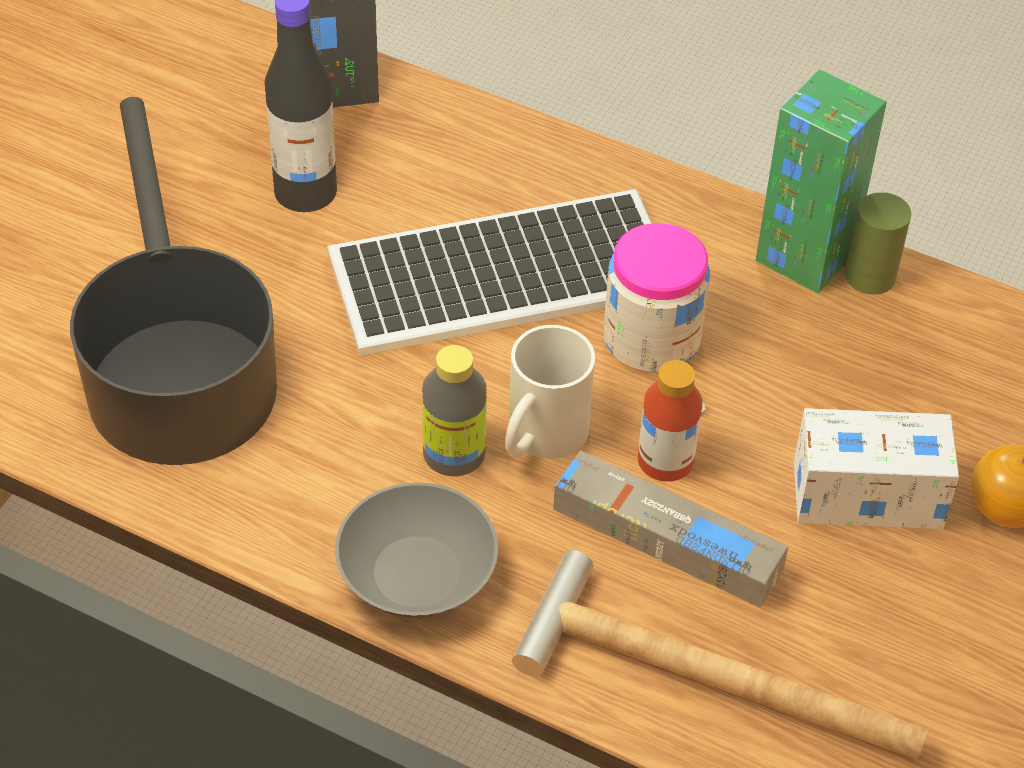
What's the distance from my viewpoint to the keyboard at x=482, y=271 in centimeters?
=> Approx. 192 cm
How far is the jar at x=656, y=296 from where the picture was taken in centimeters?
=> Approx. 179 cm
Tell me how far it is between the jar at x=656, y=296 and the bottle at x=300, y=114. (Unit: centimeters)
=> Approx. 37 cm
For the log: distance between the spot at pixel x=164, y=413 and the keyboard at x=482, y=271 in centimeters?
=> Approx. 34 cm
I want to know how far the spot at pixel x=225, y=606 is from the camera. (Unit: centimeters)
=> Approx. 261 cm
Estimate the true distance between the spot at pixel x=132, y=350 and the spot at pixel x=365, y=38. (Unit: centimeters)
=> Approx. 39 cm
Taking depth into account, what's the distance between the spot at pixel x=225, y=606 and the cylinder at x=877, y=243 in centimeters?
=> Approx. 107 cm
